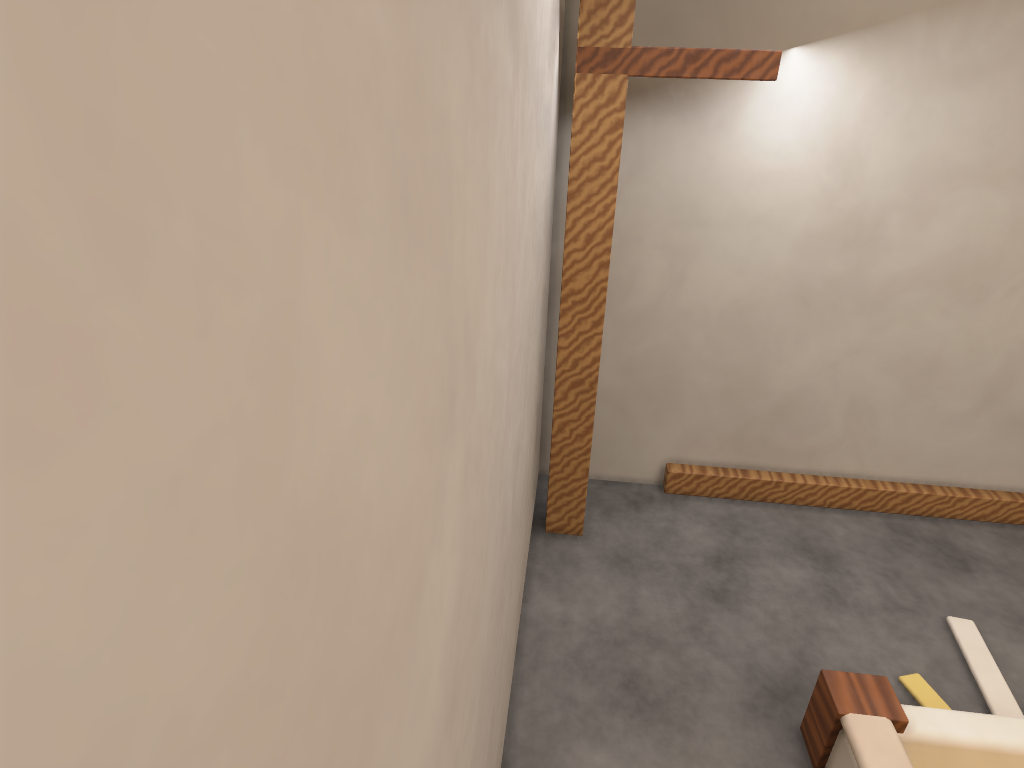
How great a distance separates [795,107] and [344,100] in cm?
238.7

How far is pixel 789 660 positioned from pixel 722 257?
149.4 cm

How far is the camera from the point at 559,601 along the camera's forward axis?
2.283 m

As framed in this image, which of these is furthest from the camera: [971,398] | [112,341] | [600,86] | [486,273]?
[971,398]

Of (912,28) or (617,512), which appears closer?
(912,28)

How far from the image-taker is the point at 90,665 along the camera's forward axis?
13.9 centimetres

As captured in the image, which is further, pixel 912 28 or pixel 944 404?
pixel 944 404

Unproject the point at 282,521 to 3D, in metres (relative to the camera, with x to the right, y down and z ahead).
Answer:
(-0.086, 0.052, 0.232)

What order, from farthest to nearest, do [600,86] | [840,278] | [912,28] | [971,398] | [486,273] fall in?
[971,398]
[840,278]
[912,28]
[600,86]
[486,273]

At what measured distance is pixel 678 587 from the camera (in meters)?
2.363

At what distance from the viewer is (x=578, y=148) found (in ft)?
6.363

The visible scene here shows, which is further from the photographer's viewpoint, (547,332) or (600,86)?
(547,332)

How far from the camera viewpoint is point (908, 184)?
2.268m

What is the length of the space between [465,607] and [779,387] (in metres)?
2.291

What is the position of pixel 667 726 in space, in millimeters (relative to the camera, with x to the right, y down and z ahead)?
(468, 1032, 1850)

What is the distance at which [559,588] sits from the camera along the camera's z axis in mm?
2341

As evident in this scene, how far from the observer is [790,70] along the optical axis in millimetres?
2152

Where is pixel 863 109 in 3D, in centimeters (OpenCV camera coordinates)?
(124.7, -97.4, 217.9)

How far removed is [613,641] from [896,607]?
1105mm

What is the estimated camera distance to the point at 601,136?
75.46 inches

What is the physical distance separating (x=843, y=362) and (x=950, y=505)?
86.8 cm

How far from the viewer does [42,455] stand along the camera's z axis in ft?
0.401

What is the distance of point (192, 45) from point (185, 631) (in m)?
0.159
